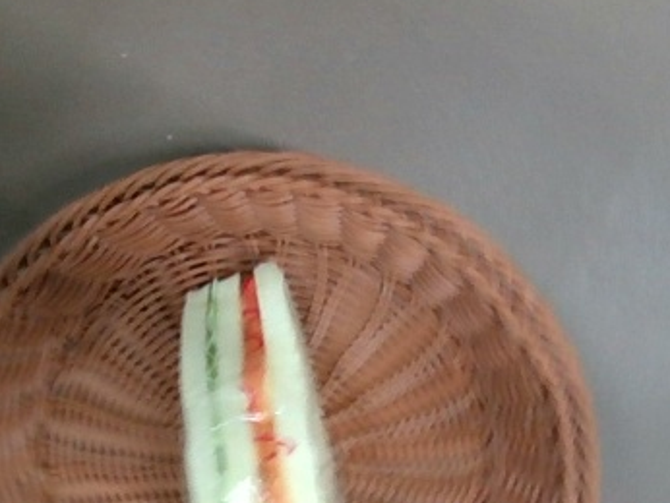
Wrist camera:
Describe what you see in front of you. I see a brown wicker basket on a plain grey surface, with a layered white-bread sandwich in clear wrap inside it.
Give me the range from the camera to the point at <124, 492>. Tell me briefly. The point at <124, 492> sits about 13.4 in away.
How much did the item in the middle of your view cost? I can't tell its price from a photo.
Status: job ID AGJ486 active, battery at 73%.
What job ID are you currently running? Job ID AGJ486.
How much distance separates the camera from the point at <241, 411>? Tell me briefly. About 11.2 in from the camera.
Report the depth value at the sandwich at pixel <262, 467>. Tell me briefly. It's 10.9 in away.
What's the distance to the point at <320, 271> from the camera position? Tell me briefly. Roughly 13.2 in from the viewpoint.
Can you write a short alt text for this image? A wrapped sandwich lies in a round brown woven basket on a grey surface.
